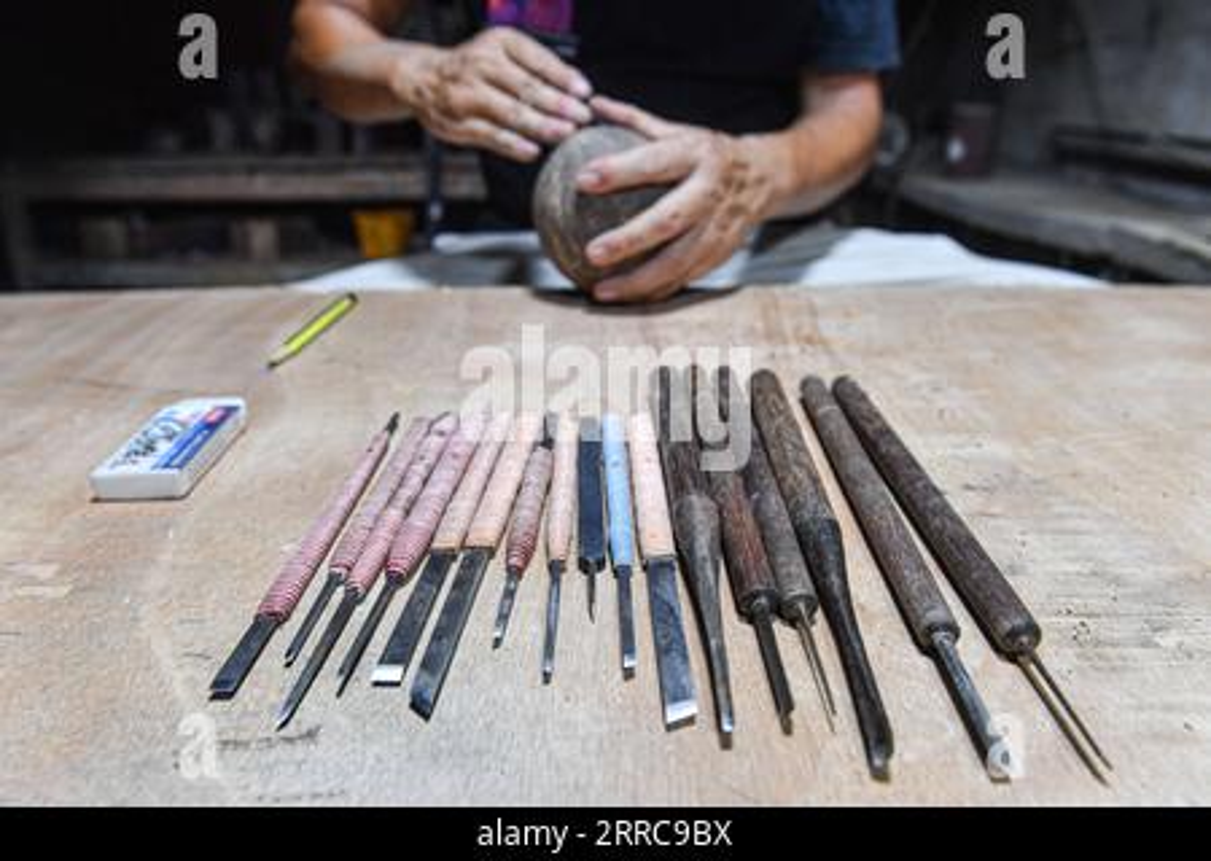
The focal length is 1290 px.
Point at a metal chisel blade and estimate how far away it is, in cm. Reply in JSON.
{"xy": [448, 630], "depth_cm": 47.6}
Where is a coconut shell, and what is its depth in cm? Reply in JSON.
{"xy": [585, 211], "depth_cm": 77.6}
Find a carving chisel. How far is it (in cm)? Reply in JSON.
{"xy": [824, 560], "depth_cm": 49.4}
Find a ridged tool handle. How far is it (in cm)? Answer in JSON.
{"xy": [943, 528], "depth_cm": 51.7}
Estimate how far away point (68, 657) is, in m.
0.47
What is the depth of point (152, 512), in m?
0.56
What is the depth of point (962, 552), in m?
0.50
